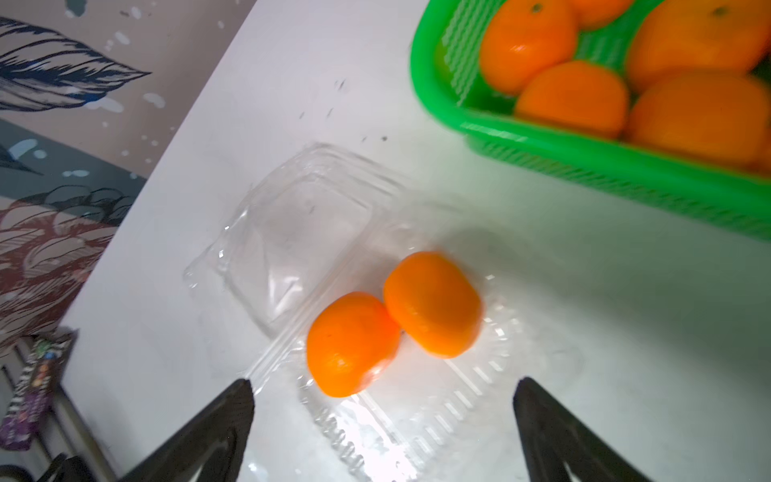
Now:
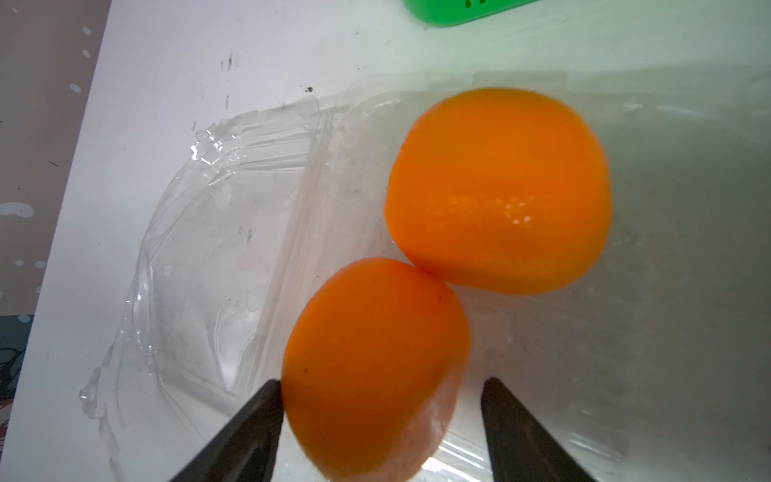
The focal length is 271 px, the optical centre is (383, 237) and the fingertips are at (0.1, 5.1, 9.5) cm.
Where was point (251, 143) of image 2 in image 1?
[333, 167]
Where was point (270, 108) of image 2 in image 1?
[354, 151]
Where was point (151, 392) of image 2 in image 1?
[219, 290]
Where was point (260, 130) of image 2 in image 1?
[342, 162]
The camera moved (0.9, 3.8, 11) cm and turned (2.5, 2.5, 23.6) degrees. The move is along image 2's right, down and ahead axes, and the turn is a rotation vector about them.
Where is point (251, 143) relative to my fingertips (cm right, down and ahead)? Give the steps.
In image 1: (333, 167)
Lens distortion: small
Corrected for the turn = (333, 167) rotated by (-2.5, -2.5, -23.6) degrees = (300, 207)
Shift in y = 207 - 143 = 64 px
Pixels from centre = 207 - 237 = -30 px
Depth = (focal length * move down - pixels from centre * move ahead) / shift = (271 * 3.8 - (-30) * 11) / 64 = (1029.8 - (-330)) / 64 = 1359.8 / 64 = 21.2 cm
Right of the camera: about -10.4 cm
Down from the camera: about -6.9 cm
Offset = (right, down, depth) - fingertips = (-10.4, -6.9, 21.2) - (0.1, 5.1, 9.5) = (-10.5, -12.0, 11.7) cm
Between the fingers? no
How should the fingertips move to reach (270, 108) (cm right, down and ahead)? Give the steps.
In image 1: (354, 151)
Lens distortion: small
Corrected for the turn = (354, 151) rotated by (-2.5, -2.5, -23.6) degrees = (313, 184)
Shift in y = 184 - 108 = 76 px
Pixels from centre = 184 - 237 = -53 px
Depth = (focal length * move down - pixels from centre * move ahead) / shift = (271 * 3.8 - (-53) * 11) / 76 = (1029.8 - (-583)) / 76 = 1612.8 / 76 = 21.2 cm
Right of the camera: about -8.9 cm
Down from the camera: about -9.5 cm
Offset = (right, down, depth) - fingertips = (-8.9, -9.5, 21.2) - (0.1, 5.1, 9.5) = (-9.0, -14.6, 11.7) cm
Between the fingers? no
